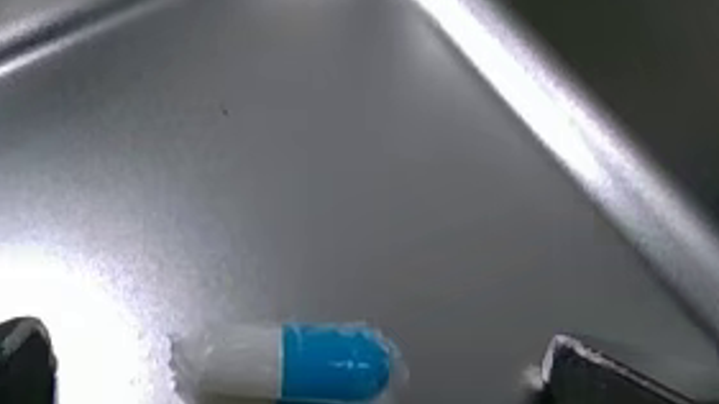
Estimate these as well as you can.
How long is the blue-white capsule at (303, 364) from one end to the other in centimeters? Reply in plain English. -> The actual length of the blue-white capsule at (303, 364) is close to 2.3 cm.
